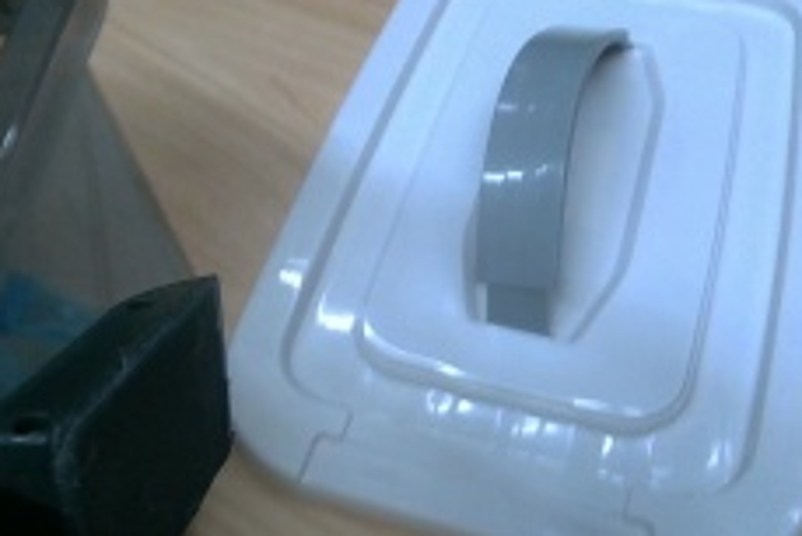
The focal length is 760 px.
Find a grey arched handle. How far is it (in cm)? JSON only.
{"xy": [520, 194], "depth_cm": 21.2}
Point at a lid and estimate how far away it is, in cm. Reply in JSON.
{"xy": [530, 348], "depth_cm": 22.1}
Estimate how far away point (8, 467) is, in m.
0.06
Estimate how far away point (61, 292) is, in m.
0.16
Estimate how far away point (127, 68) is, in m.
0.31
